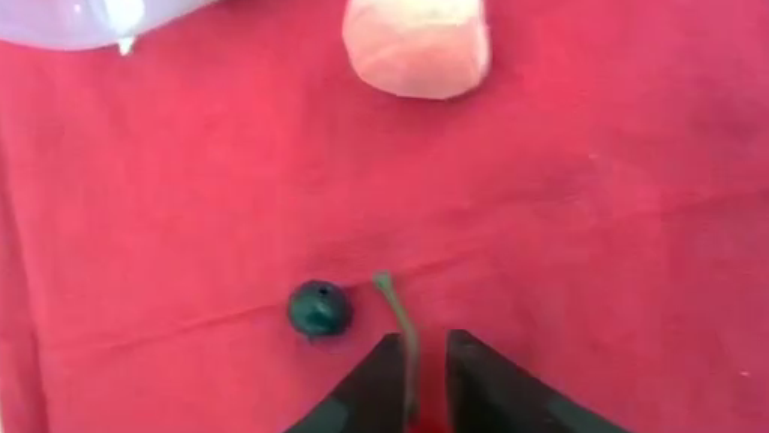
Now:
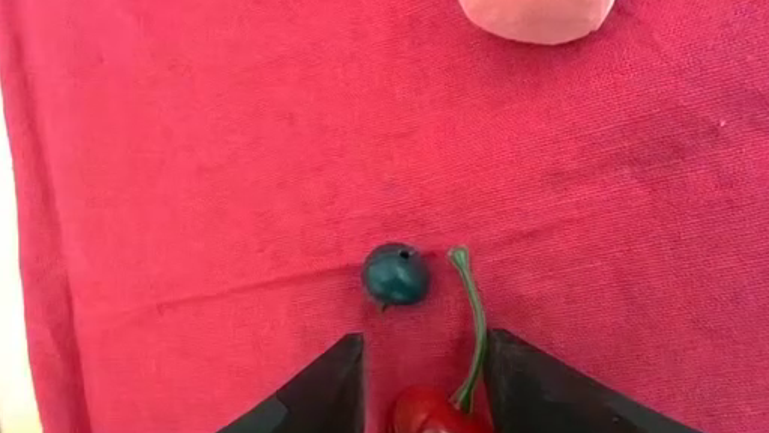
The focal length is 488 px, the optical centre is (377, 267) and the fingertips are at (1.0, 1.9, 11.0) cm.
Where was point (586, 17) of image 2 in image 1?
[466, 75]
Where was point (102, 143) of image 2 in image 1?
[64, 204]
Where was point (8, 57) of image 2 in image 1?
out of view
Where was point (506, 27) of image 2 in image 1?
[398, 86]
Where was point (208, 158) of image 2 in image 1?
[156, 213]
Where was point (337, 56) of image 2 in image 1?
[261, 117]
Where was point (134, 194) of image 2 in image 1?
[92, 248]
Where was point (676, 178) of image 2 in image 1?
[556, 210]
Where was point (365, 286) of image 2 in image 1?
[290, 322]
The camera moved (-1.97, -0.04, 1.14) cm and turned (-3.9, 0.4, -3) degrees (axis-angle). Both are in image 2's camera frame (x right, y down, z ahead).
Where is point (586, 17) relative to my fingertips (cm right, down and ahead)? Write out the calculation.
Same point in image 1: (466, 75)
Lens distortion: small
With the camera's turn undone = (466, 75) rotated by (3.9, -0.4, 3) degrees = (476, 41)
Shift in x = 476 - 586 = -110 px
Pixels from centre = 476 - 377 = 99 px
Depth = (focal length * move right - pixels from centre * move ahead) / shift = (488 * (-1.97) - 99 * 1.14) / (-110) = (-961.36 - 112.86) / (-110) = -1074.22 / (-110) = 9.8 cm
Right of the camera = (x - centre x) * depth / focal length = (586 - 377) * 9.8 / 488 = 4.2 cm
Down from the camera = (y - centre y) * depth / focal length = (17 - 267) * 9.8 / 488 = -5.0 cm
From the fingertips = (right, down, depth) - fingertips = (4.2, -5.0, 9.8) - (1.0, 1.9, 11.0) = (3.2, -6.9, -1.2) cm
Between the fingers? no
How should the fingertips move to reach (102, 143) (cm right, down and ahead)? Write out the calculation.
Same point in image 1: (64, 204)
Lens distortion: small
With the camera's turn undone = (64, 204) rotated by (3.9, -0.4, 3) degrees = (60, 153)
Shift in x = 60 - 102 = -42 px
Pixels from centre = 60 - 377 = -317 px
Depth = (focal length * move right - pixels from centre * move ahead) / shift = (488 * (-1.97) - (-317) * 1.14) / (-42) = (-961.36 - (-361.38)) / (-42) = -599.98 / (-42) = 14.3 cm
Right of the camera = (x - centre x) * depth / focal length = (102 - 377) * 14.3 / 488 = -8.1 cm
Down from the camera = (y - centre y) * depth / focal length = (143 - 267) * 14.3 / 488 = -3.6 cm
From the fingertips = (right, down, depth) - fingertips = (-8.1, -3.6, 14.3) - (1.0, 1.9, 11.0) = (-9.1, -5.5, 3.3) cm
Between the fingers? no
